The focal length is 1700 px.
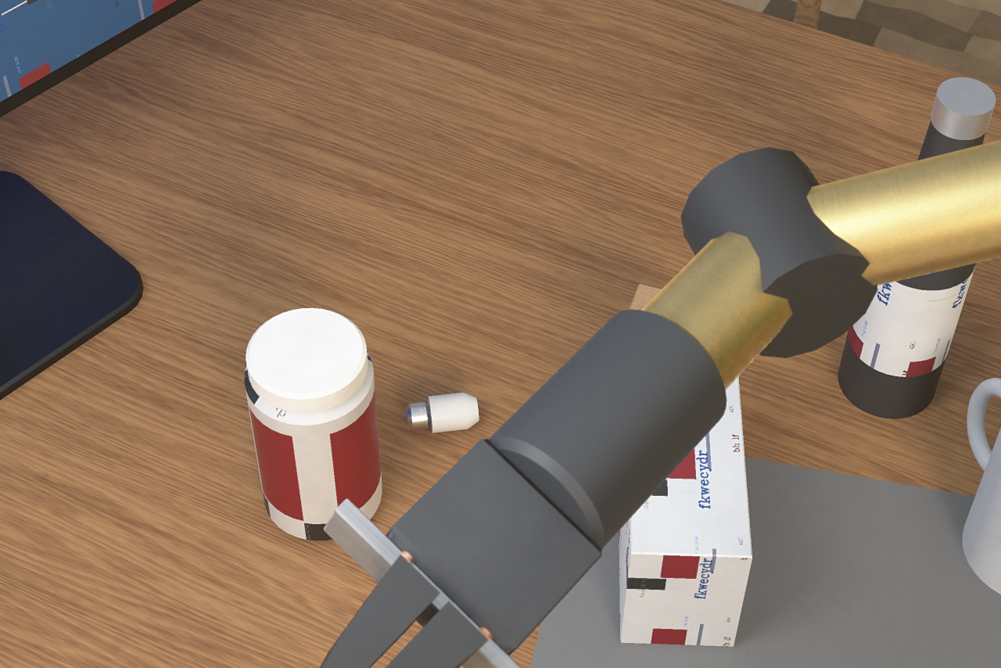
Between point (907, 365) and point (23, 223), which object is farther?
point (23, 223)

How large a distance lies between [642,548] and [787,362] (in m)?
0.243

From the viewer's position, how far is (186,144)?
3.902 ft

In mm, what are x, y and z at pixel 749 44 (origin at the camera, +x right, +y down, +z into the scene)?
(186, -216, 1266)

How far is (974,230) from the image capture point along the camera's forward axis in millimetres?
601

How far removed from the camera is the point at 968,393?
1.046 meters

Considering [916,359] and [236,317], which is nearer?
[916,359]

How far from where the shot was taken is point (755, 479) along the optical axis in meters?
1.001

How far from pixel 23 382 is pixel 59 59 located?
0.199 meters

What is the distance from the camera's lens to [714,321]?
594 mm

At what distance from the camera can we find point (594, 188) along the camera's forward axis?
116.3 cm

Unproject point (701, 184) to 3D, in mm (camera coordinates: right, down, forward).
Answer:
(76, -57, 641)

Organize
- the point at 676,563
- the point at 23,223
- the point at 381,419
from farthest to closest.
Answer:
1. the point at 23,223
2. the point at 381,419
3. the point at 676,563

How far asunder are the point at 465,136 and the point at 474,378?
0.729 ft

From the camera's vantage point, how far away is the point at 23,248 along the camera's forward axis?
1.108m

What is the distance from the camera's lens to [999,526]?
3.018 feet

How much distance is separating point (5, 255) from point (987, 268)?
2.108 feet

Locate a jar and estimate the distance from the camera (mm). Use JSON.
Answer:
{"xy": [313, 419], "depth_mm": 884}
